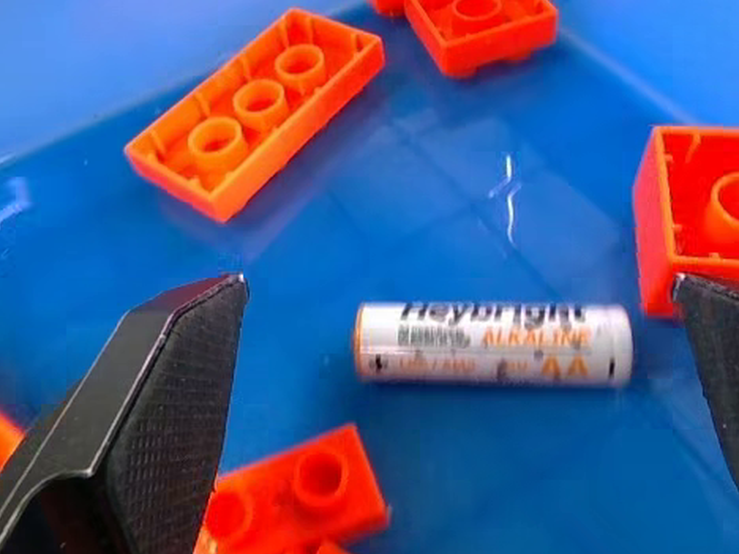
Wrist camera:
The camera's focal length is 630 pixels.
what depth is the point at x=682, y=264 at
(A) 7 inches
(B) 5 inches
(B) 5 inches
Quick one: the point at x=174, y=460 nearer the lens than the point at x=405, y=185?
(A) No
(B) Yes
(B) Yes
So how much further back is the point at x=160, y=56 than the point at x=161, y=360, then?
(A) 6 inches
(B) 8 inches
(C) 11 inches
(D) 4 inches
(D) 4 inches
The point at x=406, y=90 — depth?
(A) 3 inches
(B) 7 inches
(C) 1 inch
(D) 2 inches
(B) 7 inches
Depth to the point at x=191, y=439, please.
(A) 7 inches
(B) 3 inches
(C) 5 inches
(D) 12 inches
(B) 3 inches
